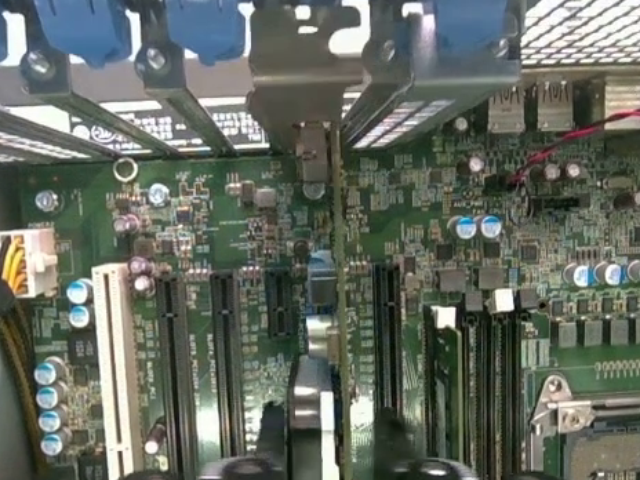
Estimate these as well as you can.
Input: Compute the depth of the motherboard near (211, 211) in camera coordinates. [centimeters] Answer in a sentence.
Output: The camera sees the motherboard near (211, 211) at a depth of 20.6 centimeters.
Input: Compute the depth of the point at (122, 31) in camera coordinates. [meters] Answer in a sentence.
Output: Along the camera's viewing axis, the point at (122, 31) is 0.087 meters out.
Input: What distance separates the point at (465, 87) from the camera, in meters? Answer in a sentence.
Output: The point at (465, 87) sits 0.103 meters from the camera.
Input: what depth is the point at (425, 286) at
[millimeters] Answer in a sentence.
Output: From the viewpoint of this photo, the point at (425, 286) is 212 millimeters away.
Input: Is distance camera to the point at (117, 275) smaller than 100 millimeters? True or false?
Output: False
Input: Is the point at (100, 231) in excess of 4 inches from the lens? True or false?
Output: True
